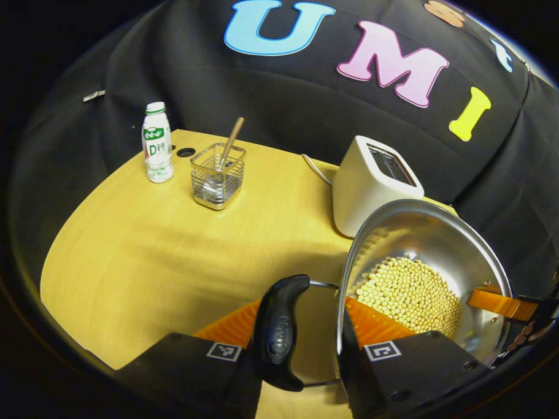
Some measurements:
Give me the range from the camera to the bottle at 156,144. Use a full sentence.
Looking through the camera, the bottle at 156,144 is about 32.9 cm away.
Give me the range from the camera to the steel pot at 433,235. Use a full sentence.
Looking through the camera, the steel pot at 433,235 is about 18.8 cm away.
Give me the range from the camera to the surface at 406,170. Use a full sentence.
Looking through the camera, the surface at 406,170 is about 33.1 cm away.
